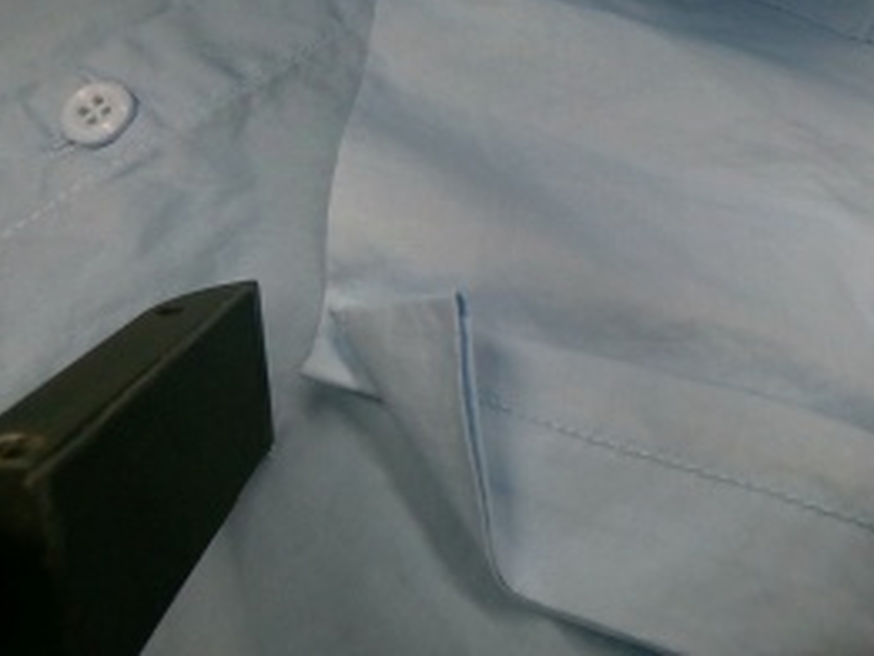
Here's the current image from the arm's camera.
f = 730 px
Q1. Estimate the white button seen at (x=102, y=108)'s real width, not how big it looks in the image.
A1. That'd be about 1.0 centimetres.

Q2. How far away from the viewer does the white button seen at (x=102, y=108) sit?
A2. Looks like 10.4 centimetres.

